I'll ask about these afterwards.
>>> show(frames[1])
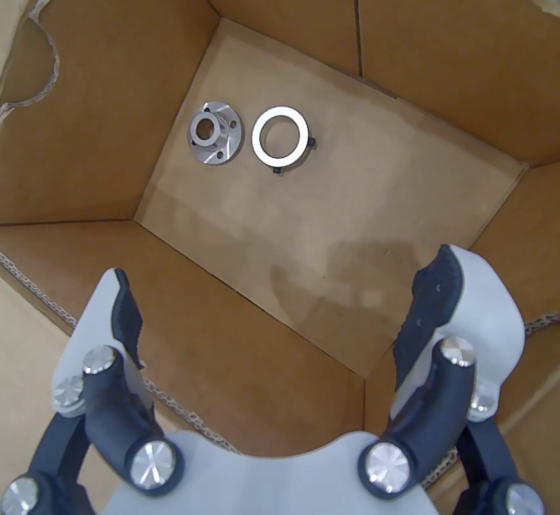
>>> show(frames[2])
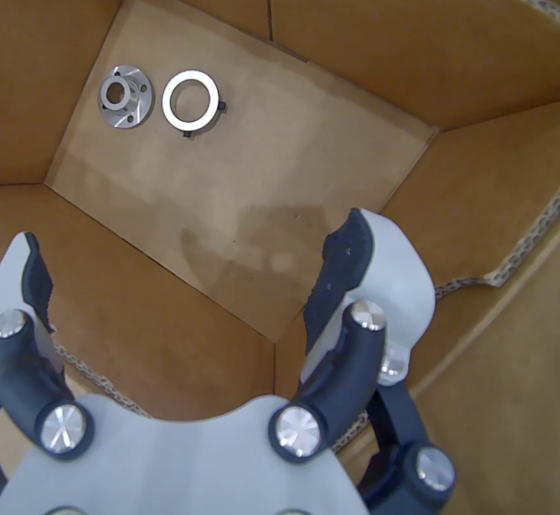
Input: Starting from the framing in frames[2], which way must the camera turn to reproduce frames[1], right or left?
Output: left
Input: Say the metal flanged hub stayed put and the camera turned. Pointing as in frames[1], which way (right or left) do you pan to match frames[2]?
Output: right
